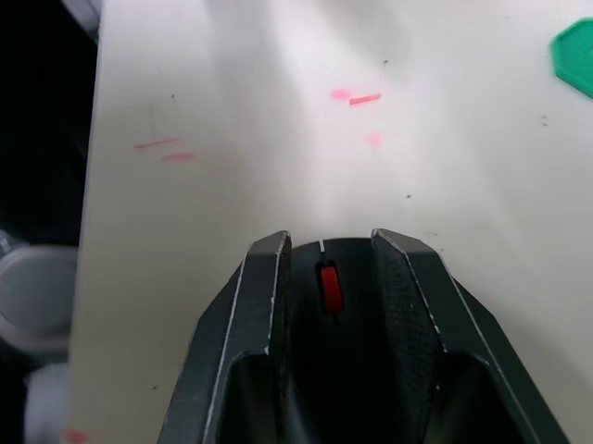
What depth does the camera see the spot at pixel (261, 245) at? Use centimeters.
Somewhere near 8.8cm.

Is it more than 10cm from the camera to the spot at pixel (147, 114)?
Yes

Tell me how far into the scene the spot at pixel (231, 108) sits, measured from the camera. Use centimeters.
Roughly 17.5cm.

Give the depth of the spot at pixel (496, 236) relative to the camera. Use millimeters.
127mm from the camera.

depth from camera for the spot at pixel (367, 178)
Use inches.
Estimated at 5.8in.

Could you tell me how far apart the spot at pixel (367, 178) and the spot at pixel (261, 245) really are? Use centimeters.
~7.2cm

